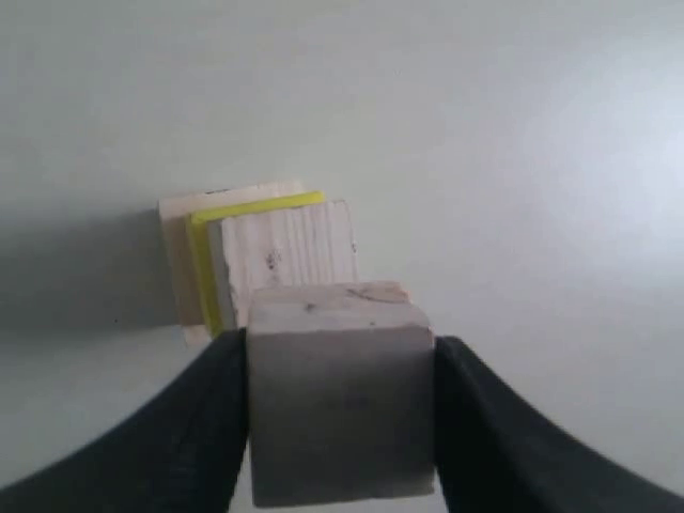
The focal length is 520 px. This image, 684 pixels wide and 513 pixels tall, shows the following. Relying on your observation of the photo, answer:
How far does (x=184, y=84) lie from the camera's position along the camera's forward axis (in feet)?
1.164

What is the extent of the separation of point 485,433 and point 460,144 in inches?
14.23

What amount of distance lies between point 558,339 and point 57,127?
16.27 inches

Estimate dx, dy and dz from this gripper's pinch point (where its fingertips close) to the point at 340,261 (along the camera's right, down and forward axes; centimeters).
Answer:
(-0.2, -2.1, 7.0)

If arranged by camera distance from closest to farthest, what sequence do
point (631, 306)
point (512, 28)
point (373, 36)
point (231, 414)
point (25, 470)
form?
point (231, 414) → point (25, 470) → point (373, 36) → point (512, 28) → point (631, 306)

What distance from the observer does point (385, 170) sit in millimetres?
401

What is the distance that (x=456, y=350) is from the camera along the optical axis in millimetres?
108

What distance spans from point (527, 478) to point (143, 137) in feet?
1.088

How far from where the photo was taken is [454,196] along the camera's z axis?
1.380 feet

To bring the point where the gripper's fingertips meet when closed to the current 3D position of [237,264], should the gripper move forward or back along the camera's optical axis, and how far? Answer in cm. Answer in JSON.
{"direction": "forward", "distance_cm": 6.0}

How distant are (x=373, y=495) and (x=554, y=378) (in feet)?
1.270

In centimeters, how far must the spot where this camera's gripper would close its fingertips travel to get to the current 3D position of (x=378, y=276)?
28.1

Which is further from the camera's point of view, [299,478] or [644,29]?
[644,29]

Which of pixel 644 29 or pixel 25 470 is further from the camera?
pixel 644 29

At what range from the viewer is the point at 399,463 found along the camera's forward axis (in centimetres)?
11.2

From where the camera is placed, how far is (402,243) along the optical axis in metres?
0.406

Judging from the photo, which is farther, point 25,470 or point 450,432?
point 25,470

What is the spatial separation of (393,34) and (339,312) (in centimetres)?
33.5

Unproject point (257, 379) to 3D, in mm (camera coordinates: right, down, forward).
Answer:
(-17, 30, 108)

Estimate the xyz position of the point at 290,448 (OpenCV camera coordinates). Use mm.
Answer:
(-10, 45, 110)

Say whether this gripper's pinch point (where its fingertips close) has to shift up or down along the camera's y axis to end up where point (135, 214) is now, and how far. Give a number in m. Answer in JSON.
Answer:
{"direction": "up", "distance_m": 0.044}

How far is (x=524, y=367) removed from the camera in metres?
0.441

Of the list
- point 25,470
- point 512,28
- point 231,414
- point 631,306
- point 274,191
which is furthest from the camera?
point 631,306

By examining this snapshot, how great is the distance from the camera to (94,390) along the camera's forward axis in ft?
1.105

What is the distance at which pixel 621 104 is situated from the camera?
18.72 inches

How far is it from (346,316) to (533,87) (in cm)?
39.3

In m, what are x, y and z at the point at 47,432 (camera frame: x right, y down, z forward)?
(-0.181, 0.123, 0.328)
